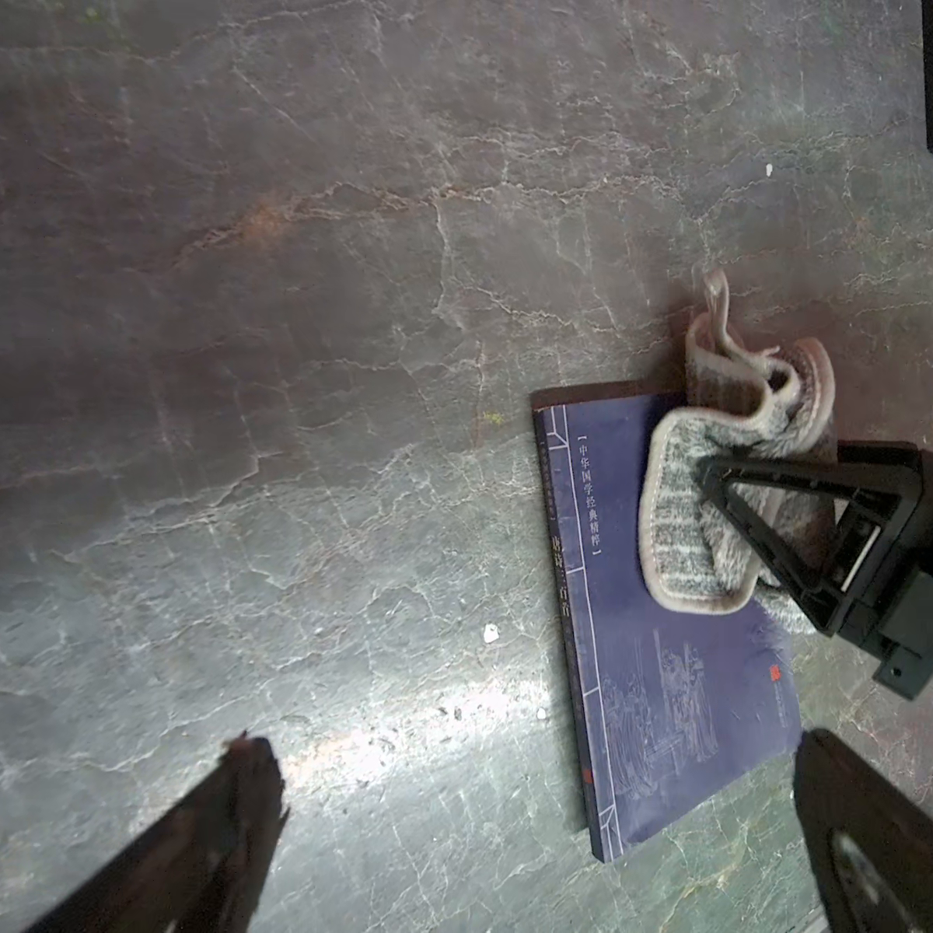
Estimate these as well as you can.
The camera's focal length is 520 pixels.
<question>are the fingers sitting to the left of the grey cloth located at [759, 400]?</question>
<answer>Yep.</answer>
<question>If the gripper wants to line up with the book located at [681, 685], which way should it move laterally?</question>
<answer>right</answer>
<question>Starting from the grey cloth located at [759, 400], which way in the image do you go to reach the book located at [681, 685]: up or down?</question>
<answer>down</answer>
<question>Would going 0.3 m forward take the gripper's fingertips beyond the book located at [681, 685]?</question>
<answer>Yep.</answer>
